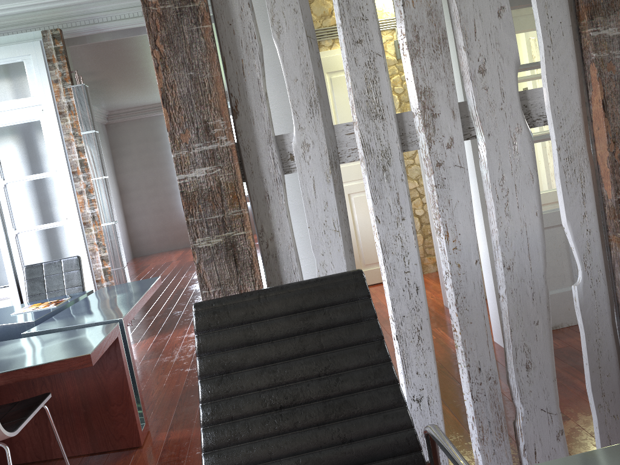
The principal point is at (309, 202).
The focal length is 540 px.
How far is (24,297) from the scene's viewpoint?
4602 millimetres

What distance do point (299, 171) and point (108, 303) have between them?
2.26 meters

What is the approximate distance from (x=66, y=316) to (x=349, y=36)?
2.53 meters

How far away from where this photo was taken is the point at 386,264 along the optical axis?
5.35ft

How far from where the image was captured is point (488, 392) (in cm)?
169

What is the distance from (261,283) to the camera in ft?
5.09

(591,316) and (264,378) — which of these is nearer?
(264,378)

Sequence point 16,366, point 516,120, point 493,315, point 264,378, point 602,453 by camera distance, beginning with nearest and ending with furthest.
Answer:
point 602,453 → point 264,378 → point 516,120 → point 16,366 → point 493,315

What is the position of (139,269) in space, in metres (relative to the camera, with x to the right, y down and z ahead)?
(-2.93, 1.16, 9.23)

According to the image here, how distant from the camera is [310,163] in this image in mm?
1589

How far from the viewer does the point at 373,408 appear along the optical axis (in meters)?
1.23

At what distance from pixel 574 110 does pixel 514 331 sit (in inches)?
28.0

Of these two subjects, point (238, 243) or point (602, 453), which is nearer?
point (602, 453)

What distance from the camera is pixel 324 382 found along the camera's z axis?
125 cm

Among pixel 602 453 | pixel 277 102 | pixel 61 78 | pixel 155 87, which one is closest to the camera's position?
pixel 602 453

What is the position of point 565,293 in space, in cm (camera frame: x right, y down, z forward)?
(158, 56, 331)

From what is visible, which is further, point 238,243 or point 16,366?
point 16,366

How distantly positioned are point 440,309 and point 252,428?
3129 mm

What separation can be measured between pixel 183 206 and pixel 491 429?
1184mm

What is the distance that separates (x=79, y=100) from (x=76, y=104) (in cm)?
4

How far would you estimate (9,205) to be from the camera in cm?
456

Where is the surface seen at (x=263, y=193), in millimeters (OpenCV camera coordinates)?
(-136, -27, 1577)

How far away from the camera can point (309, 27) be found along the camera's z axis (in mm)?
1572
